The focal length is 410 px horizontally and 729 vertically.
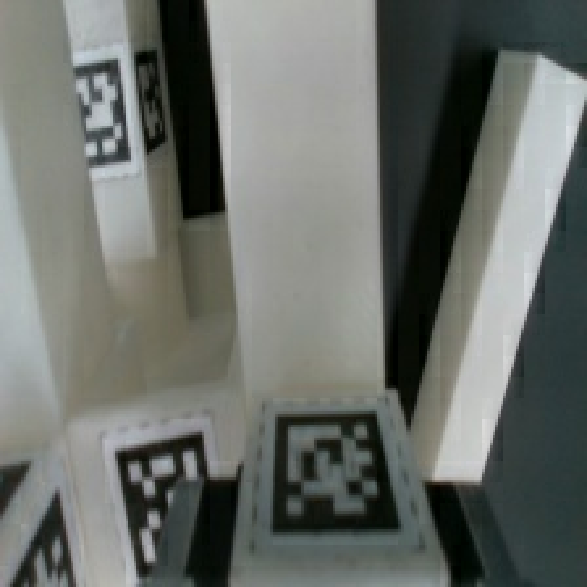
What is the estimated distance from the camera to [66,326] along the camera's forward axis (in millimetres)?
97

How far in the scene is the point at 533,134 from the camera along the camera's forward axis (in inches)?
5.81

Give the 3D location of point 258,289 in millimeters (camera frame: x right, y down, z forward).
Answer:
(-9, 0, 90)

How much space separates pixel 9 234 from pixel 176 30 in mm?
101

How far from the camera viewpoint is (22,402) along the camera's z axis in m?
0.092

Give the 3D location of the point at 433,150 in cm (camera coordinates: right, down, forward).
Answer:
(5.8, -3.3, 17.8)

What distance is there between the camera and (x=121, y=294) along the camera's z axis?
16.1 centimetres

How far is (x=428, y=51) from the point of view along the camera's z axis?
0.560ft

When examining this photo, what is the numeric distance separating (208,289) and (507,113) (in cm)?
12.5

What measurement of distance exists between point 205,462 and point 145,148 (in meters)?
0.087

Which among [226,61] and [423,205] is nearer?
[226,61]

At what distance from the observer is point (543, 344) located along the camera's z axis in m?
0.196

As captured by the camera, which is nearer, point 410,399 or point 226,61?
point 226,61

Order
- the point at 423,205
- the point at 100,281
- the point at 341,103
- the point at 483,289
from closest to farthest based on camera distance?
1. the point at 341,103
2. the point at 100,281
3. the point at 483,289
4. the point at 423,205

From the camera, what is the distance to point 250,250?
8.9 cm

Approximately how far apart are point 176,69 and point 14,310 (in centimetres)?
10.1

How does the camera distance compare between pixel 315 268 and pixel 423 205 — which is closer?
pixel 315 268

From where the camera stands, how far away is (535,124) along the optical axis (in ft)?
0.482

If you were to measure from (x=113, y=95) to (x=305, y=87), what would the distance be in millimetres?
96

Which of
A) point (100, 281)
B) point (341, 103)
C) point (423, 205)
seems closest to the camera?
point (341, 103)

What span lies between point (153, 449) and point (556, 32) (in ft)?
0.584

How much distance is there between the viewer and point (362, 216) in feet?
0.283

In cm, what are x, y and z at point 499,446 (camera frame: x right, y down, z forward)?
(9.9, 4.4, 20.5)
